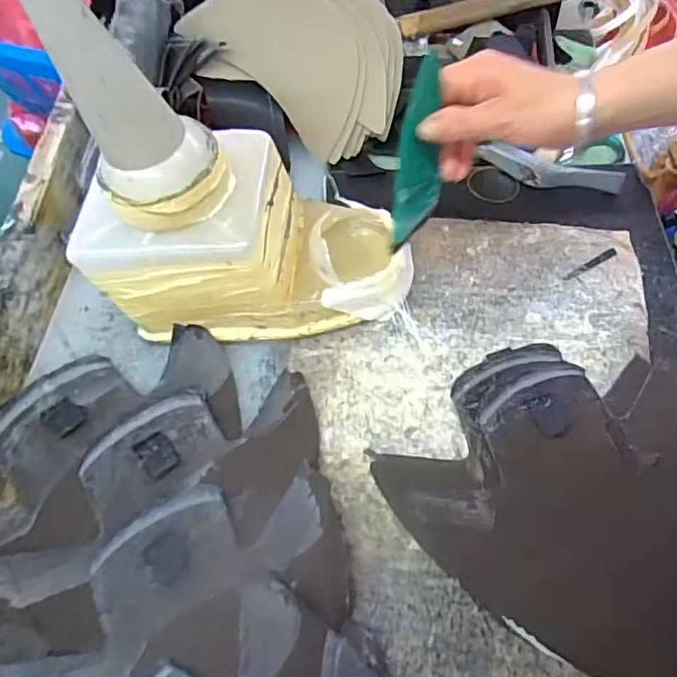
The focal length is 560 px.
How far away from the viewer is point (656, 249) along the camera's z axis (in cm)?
44.6

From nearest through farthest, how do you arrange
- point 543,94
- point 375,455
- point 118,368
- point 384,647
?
point 543,94, point 384,647, point 375,455, point 118,368

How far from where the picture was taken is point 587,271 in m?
0.44

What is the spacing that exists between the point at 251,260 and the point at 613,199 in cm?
33.5

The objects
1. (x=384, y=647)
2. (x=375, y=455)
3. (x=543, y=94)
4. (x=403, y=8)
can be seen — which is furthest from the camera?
(x=403, y=8)

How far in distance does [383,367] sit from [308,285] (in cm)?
8.3

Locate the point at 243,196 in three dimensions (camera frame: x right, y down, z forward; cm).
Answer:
(-5.8, -9.3, 36.4)

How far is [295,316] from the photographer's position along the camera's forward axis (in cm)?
42.3

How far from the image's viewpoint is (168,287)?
384 millimetres

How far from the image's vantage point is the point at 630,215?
0.46 meters

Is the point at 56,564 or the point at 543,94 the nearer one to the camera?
the point at 543,94

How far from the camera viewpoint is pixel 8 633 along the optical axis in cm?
41.1

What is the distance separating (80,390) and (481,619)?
319 mm

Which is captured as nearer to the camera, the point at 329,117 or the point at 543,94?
the point at 543,94

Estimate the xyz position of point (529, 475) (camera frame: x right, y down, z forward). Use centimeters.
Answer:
(12.8, 8.9, 37.0)

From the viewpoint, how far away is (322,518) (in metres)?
0.37

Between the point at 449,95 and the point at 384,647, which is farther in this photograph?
the point at 384,647

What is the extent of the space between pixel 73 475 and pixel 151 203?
0.691 ft

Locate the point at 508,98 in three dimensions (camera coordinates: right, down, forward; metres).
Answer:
(0.102, -0.144, 0.309)

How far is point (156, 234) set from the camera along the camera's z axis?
0.36 meters

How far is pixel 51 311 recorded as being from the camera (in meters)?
0.51

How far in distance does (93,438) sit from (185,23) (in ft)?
1.15

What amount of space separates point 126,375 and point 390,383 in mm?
201
